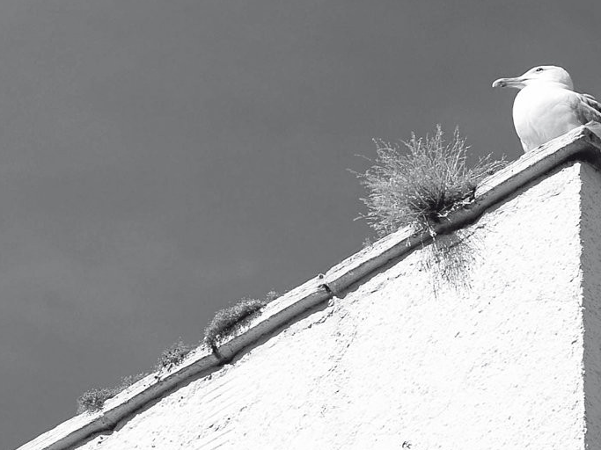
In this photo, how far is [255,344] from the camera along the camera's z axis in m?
9.98

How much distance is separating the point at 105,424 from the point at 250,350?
125 centimetres

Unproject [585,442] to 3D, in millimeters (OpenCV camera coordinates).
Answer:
(1271, 971, 7456)

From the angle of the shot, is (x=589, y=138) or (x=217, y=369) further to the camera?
(x=217, y=369)

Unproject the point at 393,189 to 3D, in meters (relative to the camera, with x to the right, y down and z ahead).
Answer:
(0.51, -0.19, 9.15)

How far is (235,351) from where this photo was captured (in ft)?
33.1

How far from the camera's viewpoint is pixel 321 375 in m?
9.25

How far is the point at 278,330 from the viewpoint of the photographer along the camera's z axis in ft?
32.4

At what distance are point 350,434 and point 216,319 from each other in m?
1.72

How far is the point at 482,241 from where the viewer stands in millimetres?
8764

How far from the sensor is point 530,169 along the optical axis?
341 inches

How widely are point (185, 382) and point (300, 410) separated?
124cm

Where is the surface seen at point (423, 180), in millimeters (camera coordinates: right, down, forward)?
(667, -241, 9083)

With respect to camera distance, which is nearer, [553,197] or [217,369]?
[553,197]

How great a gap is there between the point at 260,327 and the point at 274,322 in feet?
0.33

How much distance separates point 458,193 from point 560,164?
0.66 metres

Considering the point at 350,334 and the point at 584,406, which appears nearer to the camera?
the point at 584,406

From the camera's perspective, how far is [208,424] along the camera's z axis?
32.4ft

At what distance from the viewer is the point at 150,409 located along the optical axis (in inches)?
409

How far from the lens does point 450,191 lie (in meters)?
9.02

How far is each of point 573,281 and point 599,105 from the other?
2106 millimetres
